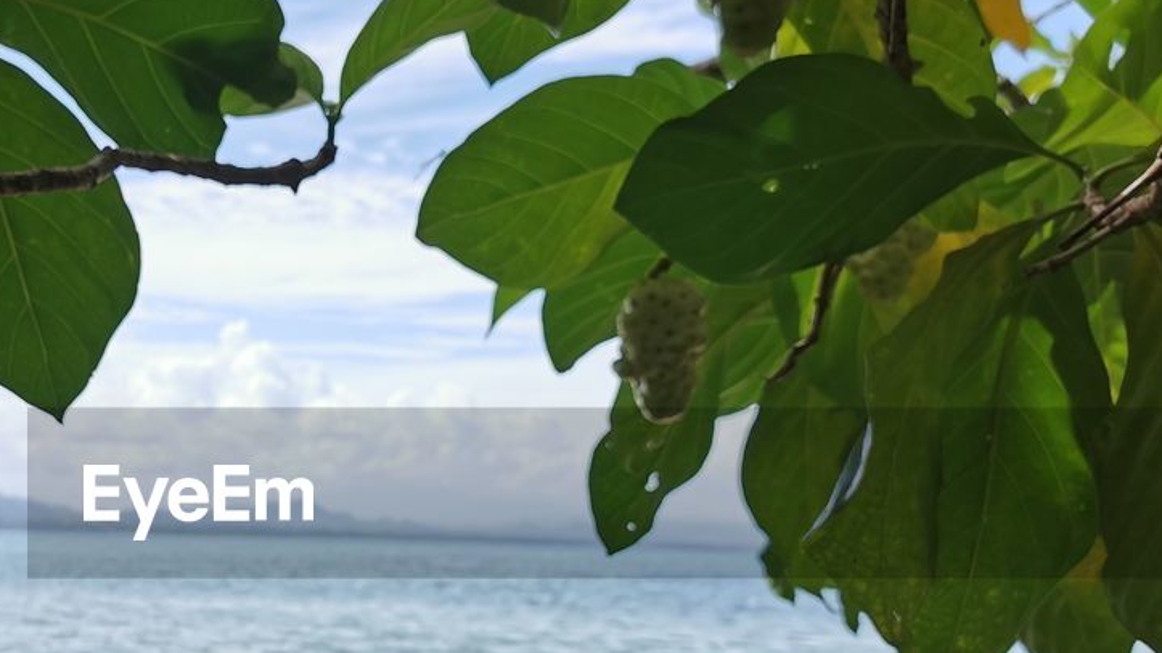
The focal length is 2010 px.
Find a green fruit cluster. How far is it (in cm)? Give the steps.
Pixel: (661, 344)
Opposite edges: (659, 420), (666, 272)
Apparent size = √((666 − 659)² + (420 − 272)²) = 148 px
Real size ≈ 8.1 cm
Distance = focal length × real size ÷ apparent size = 2010 × 8.1 ÷ 148 = 110.0 cm
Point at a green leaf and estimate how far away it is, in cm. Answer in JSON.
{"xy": [969, 468], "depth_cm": 93.7}
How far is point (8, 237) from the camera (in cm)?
102.3
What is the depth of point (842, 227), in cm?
83.8
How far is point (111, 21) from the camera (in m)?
0.979
